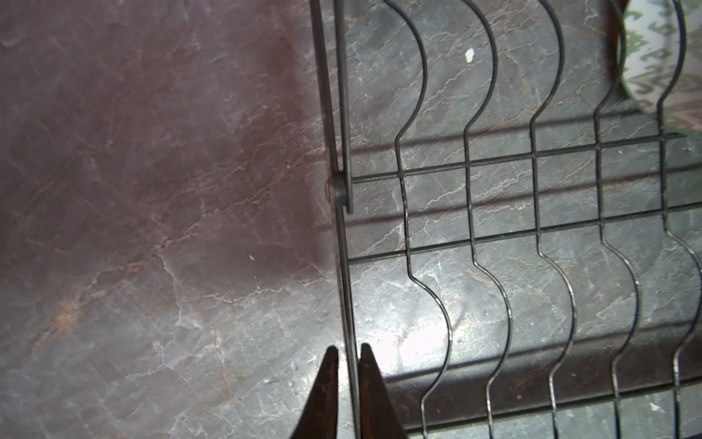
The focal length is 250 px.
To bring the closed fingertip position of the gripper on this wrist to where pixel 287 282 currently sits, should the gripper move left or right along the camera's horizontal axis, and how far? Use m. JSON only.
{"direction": "left", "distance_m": 0.035}

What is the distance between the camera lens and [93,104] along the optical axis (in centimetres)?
13.6

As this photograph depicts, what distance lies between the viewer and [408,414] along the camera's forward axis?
0.154m

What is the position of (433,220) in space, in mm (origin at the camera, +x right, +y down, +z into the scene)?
(51, 2, 149)

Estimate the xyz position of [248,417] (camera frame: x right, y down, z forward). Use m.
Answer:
(-0.060, 0.113, 0.149)

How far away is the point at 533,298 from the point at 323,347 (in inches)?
5.26

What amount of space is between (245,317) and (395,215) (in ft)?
0.344

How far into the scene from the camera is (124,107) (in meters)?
0.137

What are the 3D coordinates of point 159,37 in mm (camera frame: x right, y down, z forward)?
(-105, -94, 137)

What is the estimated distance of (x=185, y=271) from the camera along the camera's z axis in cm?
14.3

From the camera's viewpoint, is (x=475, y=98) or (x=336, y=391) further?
(x=475, y=98)

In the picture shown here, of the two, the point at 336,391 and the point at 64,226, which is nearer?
the point at 336,391

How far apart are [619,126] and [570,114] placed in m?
0.033

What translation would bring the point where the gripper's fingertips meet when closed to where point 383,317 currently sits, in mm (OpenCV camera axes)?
(22, 6, 56)

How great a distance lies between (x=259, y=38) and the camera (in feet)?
0.458

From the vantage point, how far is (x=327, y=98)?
0.143m

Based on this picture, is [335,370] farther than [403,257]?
No

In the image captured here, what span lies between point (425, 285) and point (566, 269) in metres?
0.091

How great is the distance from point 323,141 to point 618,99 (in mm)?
183

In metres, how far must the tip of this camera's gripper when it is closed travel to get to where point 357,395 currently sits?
0.070

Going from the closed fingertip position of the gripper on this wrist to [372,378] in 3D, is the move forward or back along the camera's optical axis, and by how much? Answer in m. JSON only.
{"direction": "back", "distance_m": 0.019}

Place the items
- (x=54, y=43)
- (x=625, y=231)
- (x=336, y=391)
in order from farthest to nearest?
(x=625, y=231) > (x=54, y=43) > (x=336, y=391)

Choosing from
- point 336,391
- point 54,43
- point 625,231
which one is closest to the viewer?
point 336,391

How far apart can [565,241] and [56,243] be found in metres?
0.300

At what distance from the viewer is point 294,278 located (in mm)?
147

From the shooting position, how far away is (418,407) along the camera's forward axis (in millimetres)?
154

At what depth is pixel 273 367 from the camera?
0.486 ft
